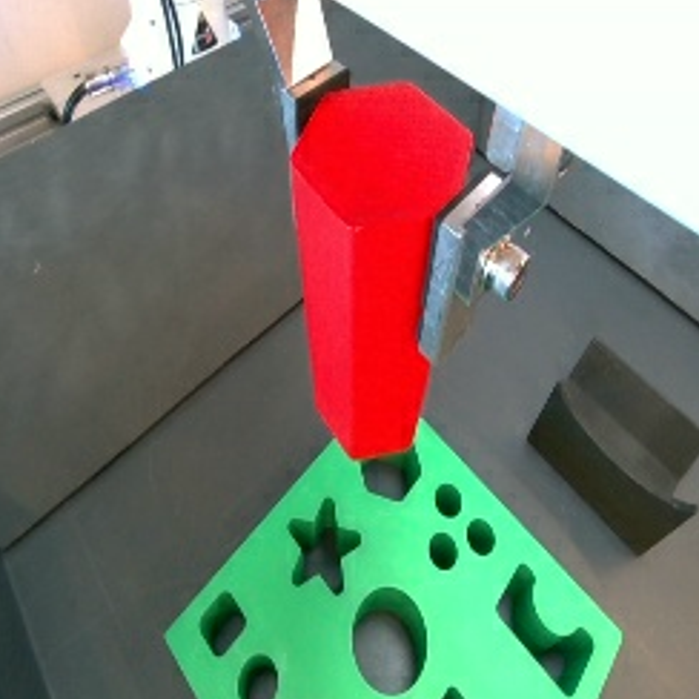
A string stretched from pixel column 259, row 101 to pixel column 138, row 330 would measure eight inches.
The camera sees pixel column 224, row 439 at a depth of seventeen inches.
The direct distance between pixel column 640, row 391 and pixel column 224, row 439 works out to sixteen inches.
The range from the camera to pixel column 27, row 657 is thirteen inches.
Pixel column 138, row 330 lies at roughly sixteen inches from the camera.
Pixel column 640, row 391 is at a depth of seventeen inches.
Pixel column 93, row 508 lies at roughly fifteen inches from the camera.
